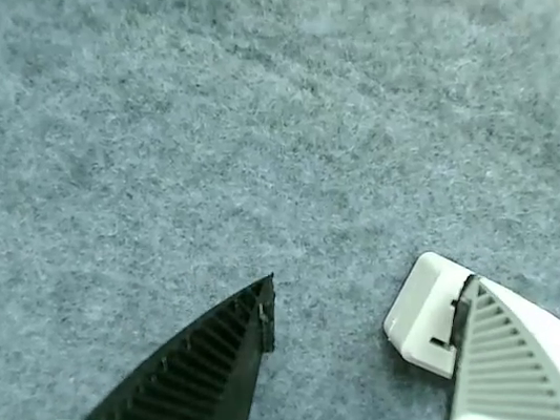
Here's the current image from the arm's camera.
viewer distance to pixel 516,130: 5 in
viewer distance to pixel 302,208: 5 in
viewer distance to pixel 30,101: 5 in
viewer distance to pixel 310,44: 5 in
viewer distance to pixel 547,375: 3 in
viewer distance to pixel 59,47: 5 in
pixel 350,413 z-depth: 6 in
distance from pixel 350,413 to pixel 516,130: 4 in
